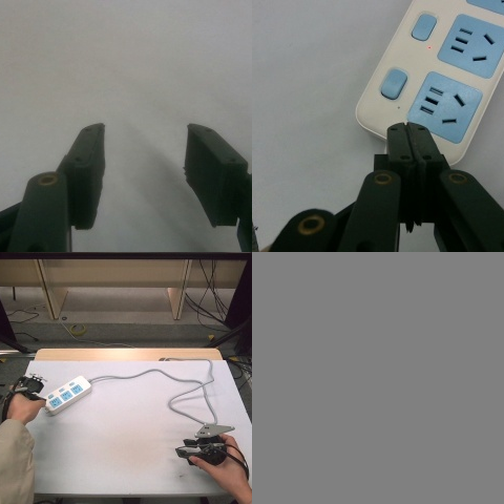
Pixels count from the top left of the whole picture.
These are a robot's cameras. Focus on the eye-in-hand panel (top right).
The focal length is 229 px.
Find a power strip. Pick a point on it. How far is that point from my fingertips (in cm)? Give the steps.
Where the fingertips would meet: at (406, 141), depth ~ 11.4 cm
Power strip: at (438, 67), depth ~ 13.7 cm
Forward = object depth - fingertip depth = 13.7 - 11.4 = 2.3 cm
Right of the fingertips ~ 2.1 cm
Down from the fingertips ~ -4.3 cm
Distance = sqrt(forward**2 + right**2 + down**2) = sqrt(2.3**2 + 2.1**2 + (-4.3)**2) = 5.3 cm
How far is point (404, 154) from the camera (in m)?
0.084
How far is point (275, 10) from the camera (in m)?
0.203
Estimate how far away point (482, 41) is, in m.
0.136
